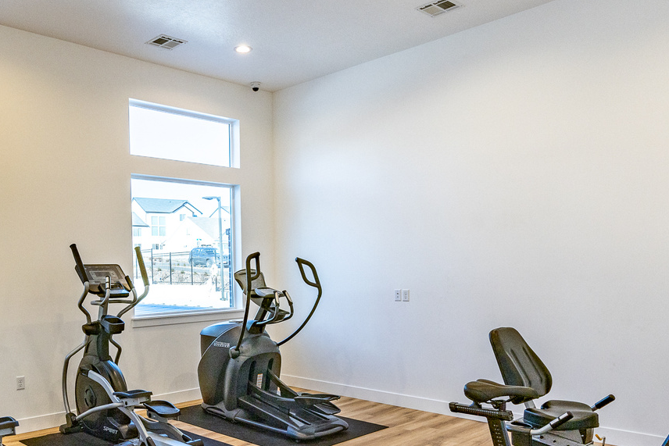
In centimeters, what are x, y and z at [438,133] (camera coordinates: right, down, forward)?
(90, -77, 608)

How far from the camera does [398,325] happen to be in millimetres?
6234

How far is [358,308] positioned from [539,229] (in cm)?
202

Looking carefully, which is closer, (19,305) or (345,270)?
(19,305)

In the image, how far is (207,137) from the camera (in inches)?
274

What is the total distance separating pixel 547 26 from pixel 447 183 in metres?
1.45

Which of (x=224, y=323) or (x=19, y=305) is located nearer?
(x=19, y=305)

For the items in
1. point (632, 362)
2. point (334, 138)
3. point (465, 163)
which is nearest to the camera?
point (632, 362)

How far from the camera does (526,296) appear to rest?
5.41 meters

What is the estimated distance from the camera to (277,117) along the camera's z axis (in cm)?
755

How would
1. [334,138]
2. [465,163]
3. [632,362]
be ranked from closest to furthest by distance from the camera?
[632,362], [465,163], [334,138]

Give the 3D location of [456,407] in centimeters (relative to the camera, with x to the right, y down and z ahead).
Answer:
(43, 69, 228)

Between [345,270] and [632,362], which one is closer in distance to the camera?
[632,362]

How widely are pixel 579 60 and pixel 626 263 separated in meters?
1.61

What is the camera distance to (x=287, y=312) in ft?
19.9

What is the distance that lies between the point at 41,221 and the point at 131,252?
3.11 ft

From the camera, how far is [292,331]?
22.9 ft

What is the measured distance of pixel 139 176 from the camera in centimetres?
609

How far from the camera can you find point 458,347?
579 centimetres

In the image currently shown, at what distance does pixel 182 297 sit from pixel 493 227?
127 inches

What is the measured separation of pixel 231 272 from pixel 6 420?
3.89 meters

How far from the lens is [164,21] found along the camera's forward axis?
5.31 metres

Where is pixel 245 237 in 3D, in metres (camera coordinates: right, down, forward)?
(-1.06, 0.21, 7.09)
